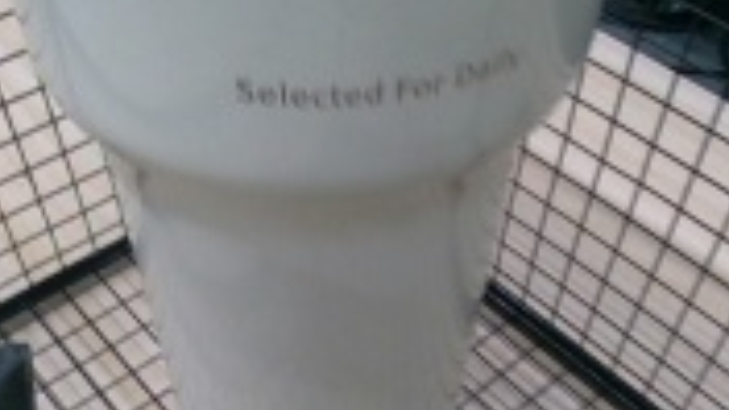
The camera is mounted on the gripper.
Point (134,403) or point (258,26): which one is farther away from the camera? point (134,403)
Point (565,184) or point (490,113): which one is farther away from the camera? point (565,184)
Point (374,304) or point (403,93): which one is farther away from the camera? point (374,304)
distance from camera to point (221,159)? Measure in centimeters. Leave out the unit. 13.0
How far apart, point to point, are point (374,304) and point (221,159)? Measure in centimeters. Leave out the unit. 4.7
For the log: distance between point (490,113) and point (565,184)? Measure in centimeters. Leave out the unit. 23.0
